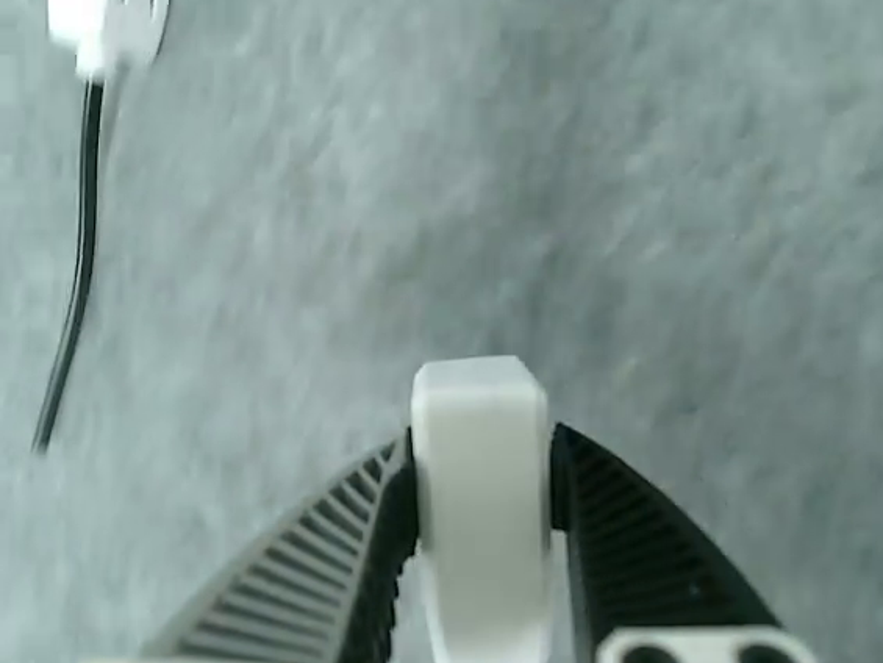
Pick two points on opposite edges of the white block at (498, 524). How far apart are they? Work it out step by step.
Physical span ≈ 2.2 cm
Opposite edges: (419, 526), (550, 524)
Span in the image = √((550 - 419)² + (526 - 524)²) = 131 px
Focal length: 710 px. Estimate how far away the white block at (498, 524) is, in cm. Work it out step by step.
Depth = focal length × physical span / span in the image = 710 × 2.2 / 131 = 11.9 cm
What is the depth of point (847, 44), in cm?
13.4
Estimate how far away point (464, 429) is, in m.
0.110
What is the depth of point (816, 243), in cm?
14.0
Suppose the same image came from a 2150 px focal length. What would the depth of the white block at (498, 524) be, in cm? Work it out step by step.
Depth = focal length × physical span / span in the image = 2150 × 2.2 / 131 = 36.1 cm
